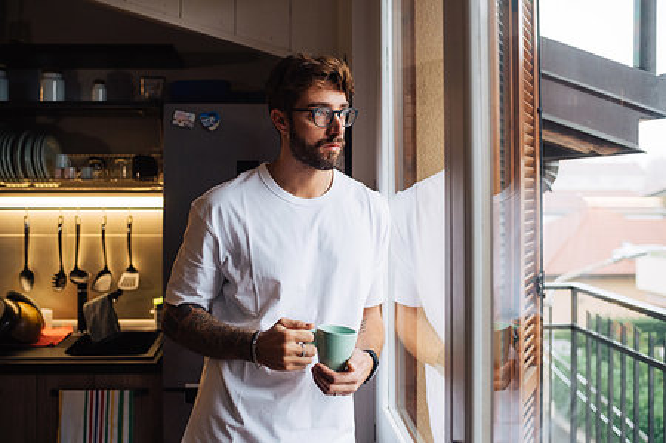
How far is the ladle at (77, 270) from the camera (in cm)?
307.0
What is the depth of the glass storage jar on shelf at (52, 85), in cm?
276.0
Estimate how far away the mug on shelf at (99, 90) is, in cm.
275.7
